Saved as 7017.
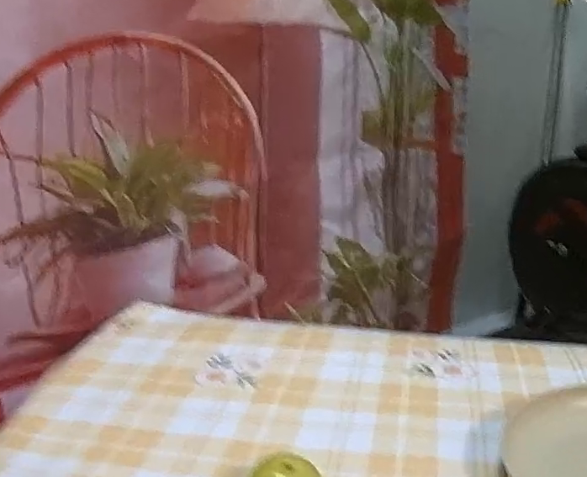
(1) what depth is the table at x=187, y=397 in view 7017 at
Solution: Close to 51.9 cm.
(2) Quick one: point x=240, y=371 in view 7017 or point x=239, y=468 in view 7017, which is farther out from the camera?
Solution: Point x=240, y=371 in view 7017.
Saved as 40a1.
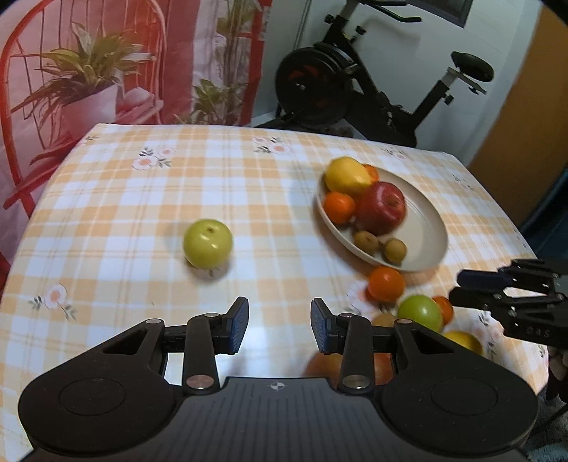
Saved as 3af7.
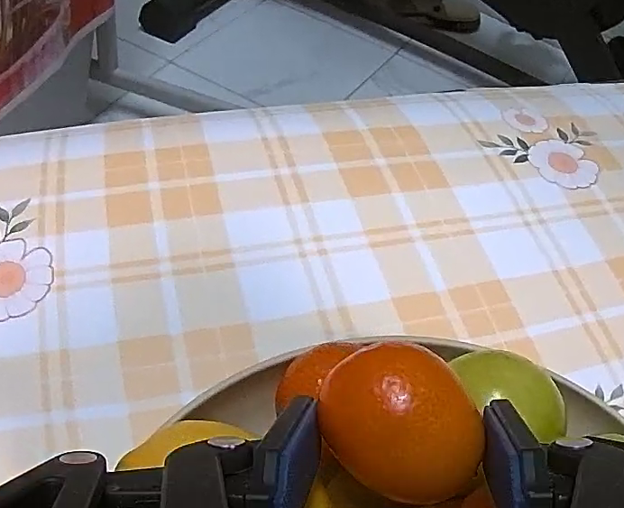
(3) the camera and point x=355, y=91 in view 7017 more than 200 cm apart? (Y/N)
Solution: N
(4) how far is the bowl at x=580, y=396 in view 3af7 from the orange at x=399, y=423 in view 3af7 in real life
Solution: ~10.2 cm
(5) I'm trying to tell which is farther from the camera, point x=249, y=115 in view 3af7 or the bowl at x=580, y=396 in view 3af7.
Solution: I'd go with point x=249, y=115 in view 3af7.
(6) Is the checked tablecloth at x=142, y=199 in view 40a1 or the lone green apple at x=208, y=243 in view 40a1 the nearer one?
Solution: It's the lone green apple.
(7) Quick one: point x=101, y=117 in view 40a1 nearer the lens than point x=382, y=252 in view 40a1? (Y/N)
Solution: N
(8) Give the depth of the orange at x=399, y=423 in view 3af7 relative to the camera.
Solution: I'd estimate 13.6 cm.
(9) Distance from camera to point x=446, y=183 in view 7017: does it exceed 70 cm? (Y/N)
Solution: Y
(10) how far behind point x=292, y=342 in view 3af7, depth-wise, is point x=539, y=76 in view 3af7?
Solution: Just about 98.9 cm.
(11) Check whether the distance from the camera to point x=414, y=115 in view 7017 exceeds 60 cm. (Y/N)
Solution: Y
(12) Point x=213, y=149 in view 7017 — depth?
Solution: Approximately 79.5 cm.
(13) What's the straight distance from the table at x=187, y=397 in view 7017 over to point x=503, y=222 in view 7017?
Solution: About 141.8 cm, straight-line.
